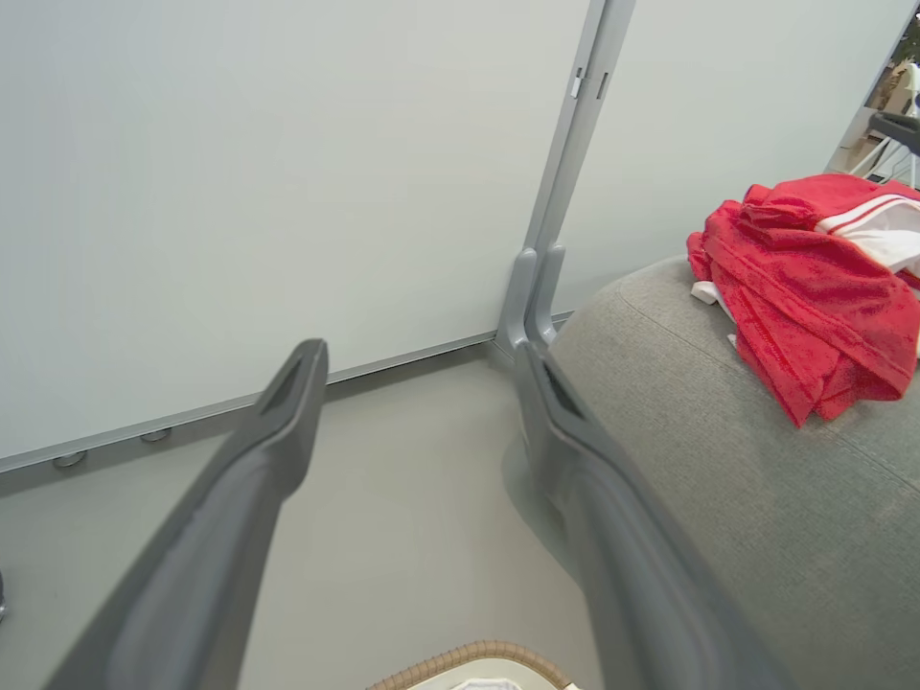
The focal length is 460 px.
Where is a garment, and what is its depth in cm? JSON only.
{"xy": [822, 255], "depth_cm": 35.2}
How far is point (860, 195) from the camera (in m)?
0.36
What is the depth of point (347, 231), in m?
0.56
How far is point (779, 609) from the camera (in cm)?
34.4
